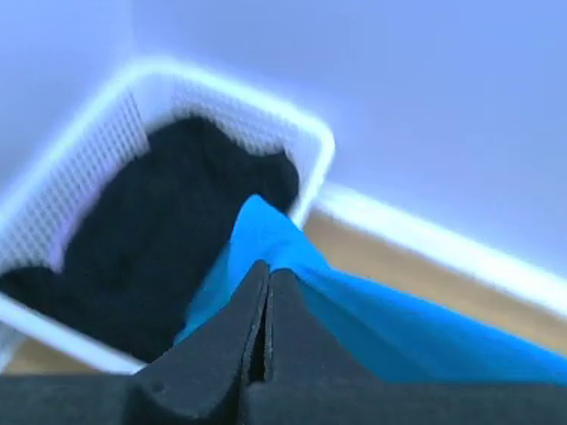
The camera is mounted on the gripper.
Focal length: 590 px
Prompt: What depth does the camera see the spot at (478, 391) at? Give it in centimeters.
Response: about 3.3 cm

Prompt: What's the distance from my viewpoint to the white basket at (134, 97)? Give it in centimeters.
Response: about 69.6 cm

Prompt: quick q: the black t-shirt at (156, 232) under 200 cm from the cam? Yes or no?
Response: yes

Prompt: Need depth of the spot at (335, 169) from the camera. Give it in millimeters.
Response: about 735 mm

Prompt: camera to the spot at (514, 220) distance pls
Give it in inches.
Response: about 26.5 in

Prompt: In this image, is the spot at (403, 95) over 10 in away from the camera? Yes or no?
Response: yes

